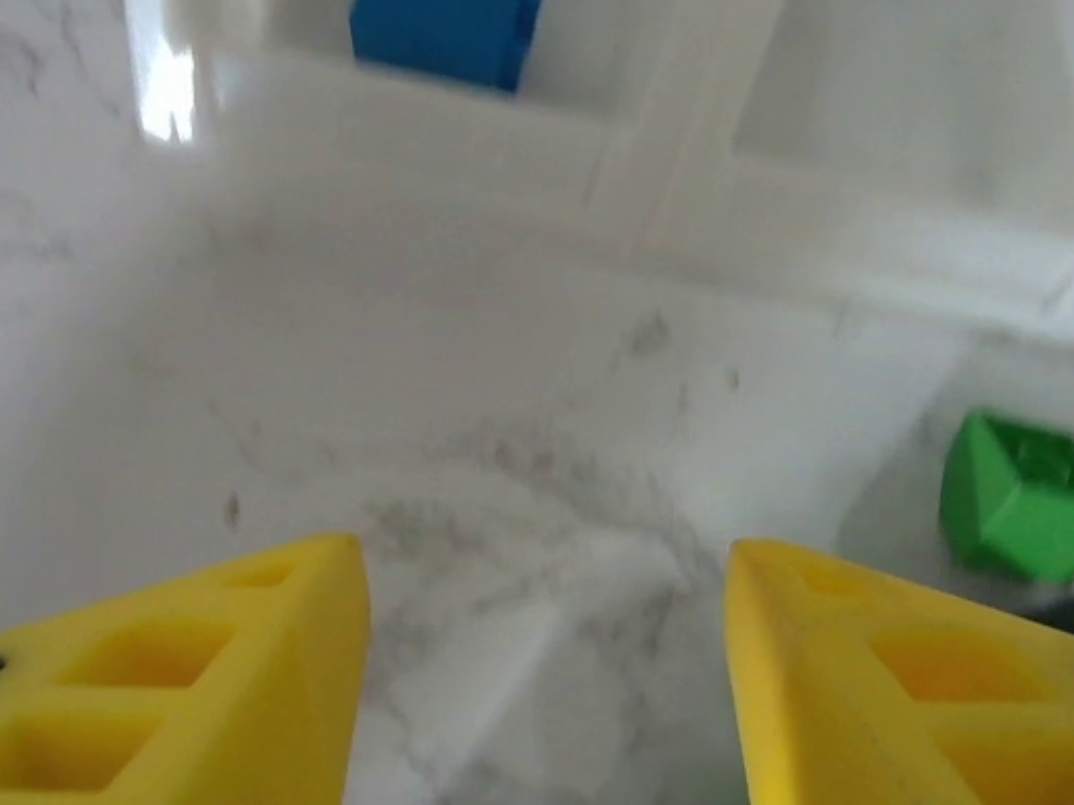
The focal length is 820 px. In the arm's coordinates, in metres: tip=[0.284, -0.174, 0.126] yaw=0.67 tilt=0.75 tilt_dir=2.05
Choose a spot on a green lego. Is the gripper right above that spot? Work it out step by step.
Green lego: at (1031, 495)
Spot straight below the gripper: (469, 536)
Offset right in the image: about 0.133 m
Offset up in the image: about 0.012 m
Image right, in the arm's axes = (cos(yaw), sin(yaw)) = (cos(0.67), sin(0.67)) = (0.784, 0.621)
Image up, in the arm's axes = (-sin(yaw), cos(yaw)) = (-0.621, 0.784)
Move = offset right * image right + offset up * image up = 0.133 * (0.784, 0.621) + 0.012 * (-0.621, 0.784) = (0.097, 0.092) m
Target = tip + move = (0.284, -0.174) + (0.097, 0.092) = (0.381, -0.082) m
Length of the move = sqrt(0.097^2 + 0.092^2) = 0.134 m
Lined up (within 0.02 m)? 0.134 >= 0.02, so no
